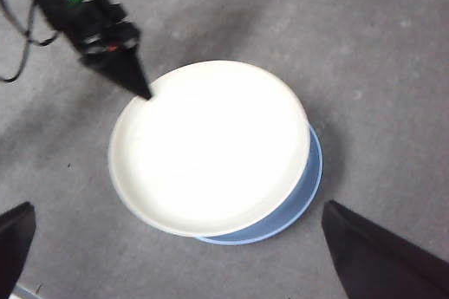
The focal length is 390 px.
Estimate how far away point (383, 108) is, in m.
0.462
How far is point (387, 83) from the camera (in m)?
0.480
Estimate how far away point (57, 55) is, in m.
0.668
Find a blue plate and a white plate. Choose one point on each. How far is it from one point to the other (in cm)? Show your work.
Blue plate: at (291, 208), depth ≈ 40.6 cm
White plate: at (207, 156), depth ≈ 38.8 cm
Offset across the image ≈ 10.4 cm
Depth offset = 40.6 - 38.8 = 1.8 cm
Distance = √(offset across the image² + depth offset²) = √(10.4² + 1.8²) = 10.6 cm
